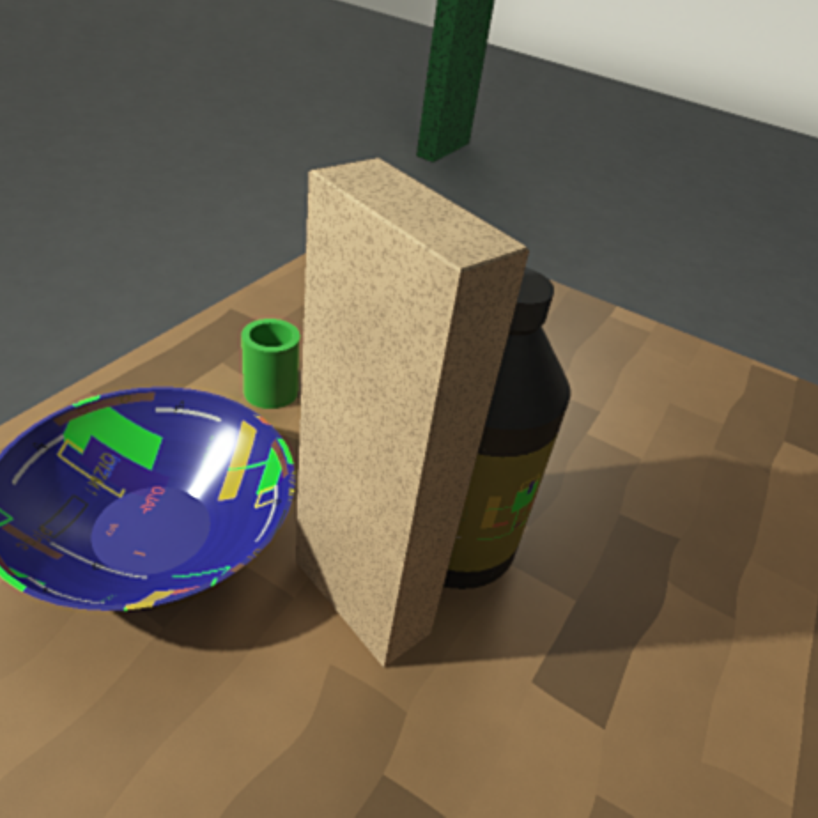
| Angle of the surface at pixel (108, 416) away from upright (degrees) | 44 |
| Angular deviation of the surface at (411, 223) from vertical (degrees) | 89 |
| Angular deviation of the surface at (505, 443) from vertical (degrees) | 0 |
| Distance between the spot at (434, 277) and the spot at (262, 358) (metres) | 0.238 |
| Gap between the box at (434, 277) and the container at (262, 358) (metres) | 0.107 |
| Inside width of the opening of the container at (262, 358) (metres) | 0.026 |
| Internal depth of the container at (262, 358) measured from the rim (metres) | 0.040 |
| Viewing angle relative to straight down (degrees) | 50 |
